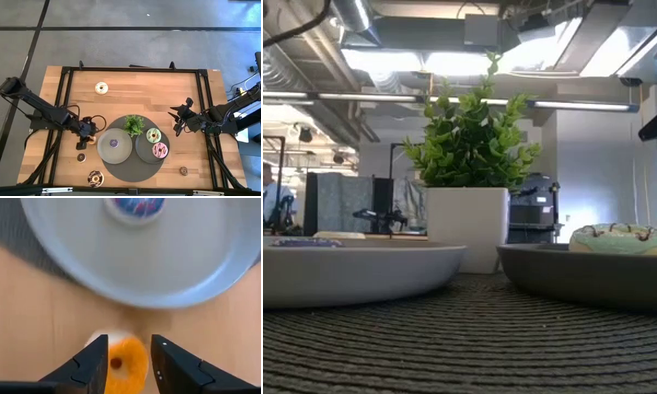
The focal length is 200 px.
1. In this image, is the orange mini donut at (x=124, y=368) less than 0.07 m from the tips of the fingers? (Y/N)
Y
